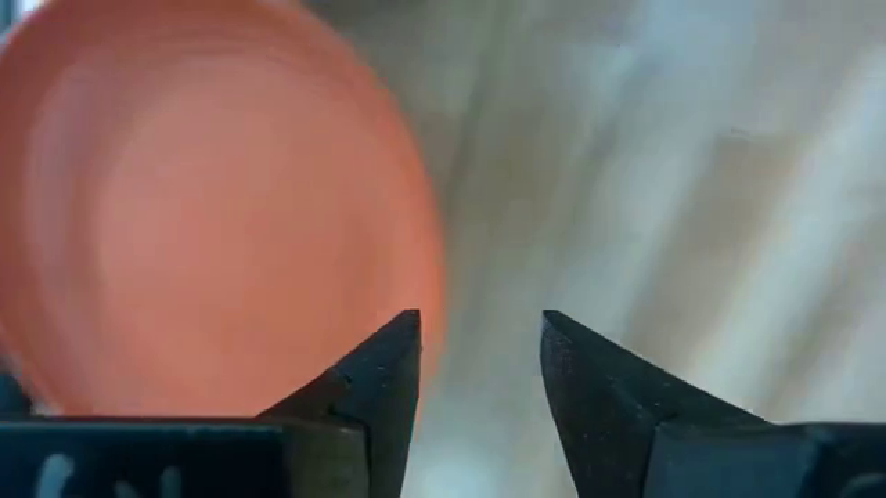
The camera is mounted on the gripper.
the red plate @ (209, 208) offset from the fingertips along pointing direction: 78 millimeters
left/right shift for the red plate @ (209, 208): 106 millimeters left
